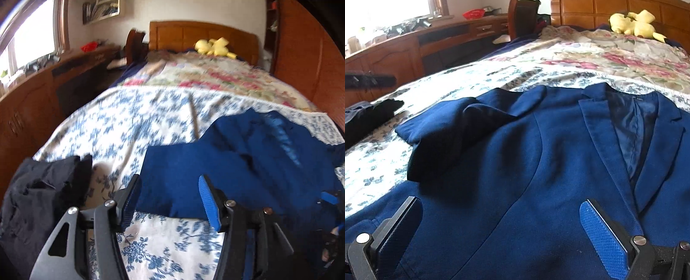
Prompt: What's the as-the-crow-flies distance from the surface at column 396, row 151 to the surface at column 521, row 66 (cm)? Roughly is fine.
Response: around 49 centimetres

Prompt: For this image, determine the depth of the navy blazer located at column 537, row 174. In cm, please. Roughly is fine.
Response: around 19 centimetres

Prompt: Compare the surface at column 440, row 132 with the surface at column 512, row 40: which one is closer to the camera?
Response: the surface at column 440, row 132

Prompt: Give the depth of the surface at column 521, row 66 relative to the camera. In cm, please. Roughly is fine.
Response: around 61 centimetres

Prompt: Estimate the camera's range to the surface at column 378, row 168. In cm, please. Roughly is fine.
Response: around 23 centimetres

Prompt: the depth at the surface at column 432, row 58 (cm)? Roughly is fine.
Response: around 116 centimetres

